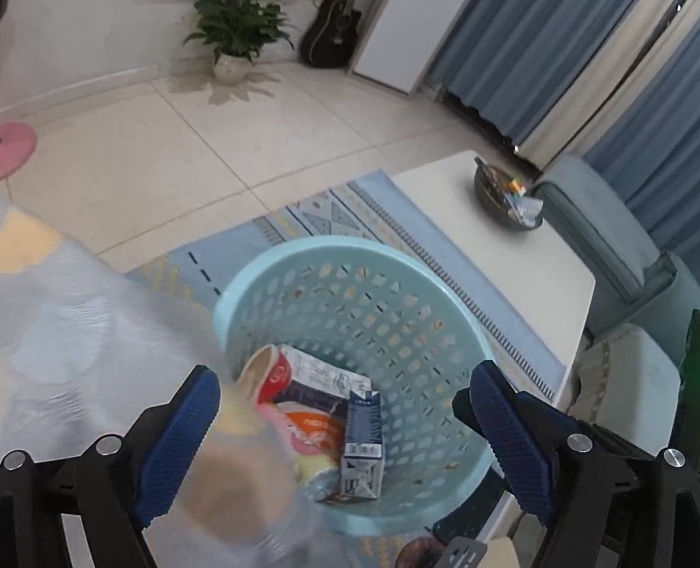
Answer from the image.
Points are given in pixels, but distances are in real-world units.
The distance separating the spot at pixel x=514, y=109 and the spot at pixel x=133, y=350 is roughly 270.0 centimeters.
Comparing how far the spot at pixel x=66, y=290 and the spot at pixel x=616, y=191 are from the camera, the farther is the spot at pixel x=616, y=191.
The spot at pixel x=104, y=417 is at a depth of 12.2 centimeters.
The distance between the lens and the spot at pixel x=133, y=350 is 14.2 centimeters.
